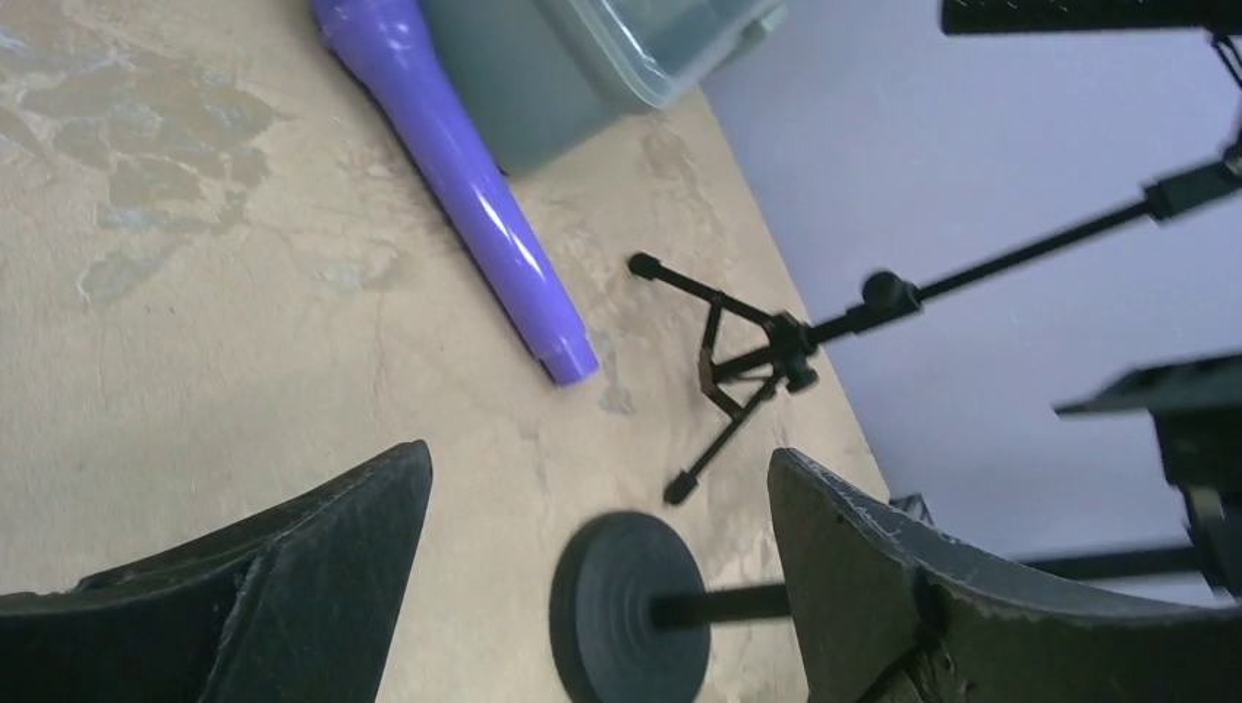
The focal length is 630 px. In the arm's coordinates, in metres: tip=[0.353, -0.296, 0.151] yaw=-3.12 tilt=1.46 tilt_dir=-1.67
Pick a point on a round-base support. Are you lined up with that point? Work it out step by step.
Round-base support: at (627, 662)
Where the gripper would land if lowered vertically: (334, 564)
Gap right in the picture ≈ 0.146 m
Gap up in the picture ≈ -0.021 m
Picture right, in the arm's axes = (cos(yaw), sin(yaw)) = (cos(-3.12), sin(-3.12)) = (-1.000, -0.022)
Picture up, in the arm's axes = (-sin(yaw), cos(yaw)) = (0.022, -1.000)
Move = gap right × picture right + gap up × picture up = 0.146 × (-1.000, -0.022) + (-0.021) × (0.022, -1.000) = (-0.146, 0.018) m
New position = tip + move = (0.353, -0.296) + (-0.146, 0.018) = (0.207, -0.278) m
Length of the move = √((-0.146)² + 0.018²) = 0.147 m
Lined up (within 0.02 m)? 0.147 ≥ 0.02, so no
